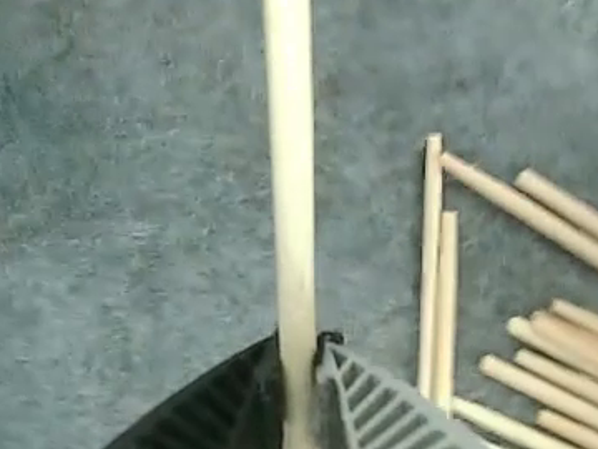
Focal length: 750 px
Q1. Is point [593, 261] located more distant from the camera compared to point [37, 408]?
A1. No.

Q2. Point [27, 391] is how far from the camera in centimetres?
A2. 25.2 cm.

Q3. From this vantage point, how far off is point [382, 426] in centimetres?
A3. 10.1 cm.

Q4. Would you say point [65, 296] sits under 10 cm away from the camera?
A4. No.

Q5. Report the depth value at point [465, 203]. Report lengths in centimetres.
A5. 22.5 cm.

